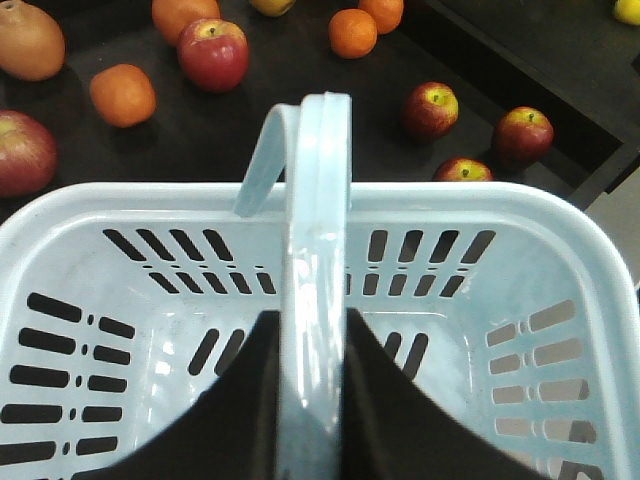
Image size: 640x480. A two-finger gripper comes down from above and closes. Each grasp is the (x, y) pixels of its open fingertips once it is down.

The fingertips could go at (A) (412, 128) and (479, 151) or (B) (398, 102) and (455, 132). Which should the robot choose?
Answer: B

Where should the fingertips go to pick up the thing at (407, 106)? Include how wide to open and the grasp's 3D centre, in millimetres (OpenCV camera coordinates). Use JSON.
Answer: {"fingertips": [[396, 102], [460, 128]], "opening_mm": 90, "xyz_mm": [157, -138, 653]}

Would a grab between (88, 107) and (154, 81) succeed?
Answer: Yes

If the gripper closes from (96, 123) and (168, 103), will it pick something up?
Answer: No

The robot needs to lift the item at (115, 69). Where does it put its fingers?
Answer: [[88, 105], [158, 88]]

